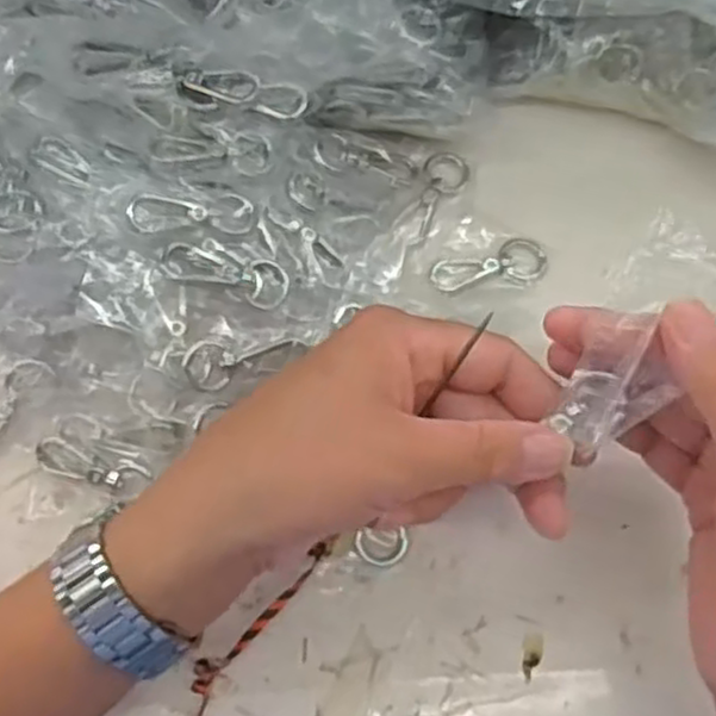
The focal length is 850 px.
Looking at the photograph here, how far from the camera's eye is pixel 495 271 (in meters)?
0.410

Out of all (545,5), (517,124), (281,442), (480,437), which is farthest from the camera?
(517,124)

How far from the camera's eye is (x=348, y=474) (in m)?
0.285

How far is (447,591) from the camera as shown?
368 millimetres

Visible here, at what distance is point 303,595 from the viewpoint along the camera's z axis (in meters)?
0.368

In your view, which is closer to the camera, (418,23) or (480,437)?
(480,437)

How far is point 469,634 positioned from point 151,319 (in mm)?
188

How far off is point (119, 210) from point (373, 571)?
0.617ft

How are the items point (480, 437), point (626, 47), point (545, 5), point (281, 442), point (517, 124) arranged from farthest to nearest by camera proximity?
point (517, 124), point (626, 47), point (545, 5), point (480, 437), point (281, 442)

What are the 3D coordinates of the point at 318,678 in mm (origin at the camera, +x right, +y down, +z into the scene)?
(-16, 132, 356)

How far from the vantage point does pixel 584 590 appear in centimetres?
36.9

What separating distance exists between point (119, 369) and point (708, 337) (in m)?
0.245

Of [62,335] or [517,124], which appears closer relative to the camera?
[62,335]

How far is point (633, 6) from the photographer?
344mm

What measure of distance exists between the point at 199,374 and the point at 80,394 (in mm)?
59

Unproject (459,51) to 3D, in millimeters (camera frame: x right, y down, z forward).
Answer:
(47, -143, 391)

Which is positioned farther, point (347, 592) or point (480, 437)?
point (347, 592)

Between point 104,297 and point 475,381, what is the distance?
157mm

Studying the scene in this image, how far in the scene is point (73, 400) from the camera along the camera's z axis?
0.380 m

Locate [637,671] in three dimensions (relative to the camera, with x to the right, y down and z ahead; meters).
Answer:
(0.115, 0.128, 0.358)

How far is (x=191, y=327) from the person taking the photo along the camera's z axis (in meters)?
0.366

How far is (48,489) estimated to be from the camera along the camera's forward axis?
0.376 meters

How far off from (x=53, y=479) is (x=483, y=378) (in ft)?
0.642
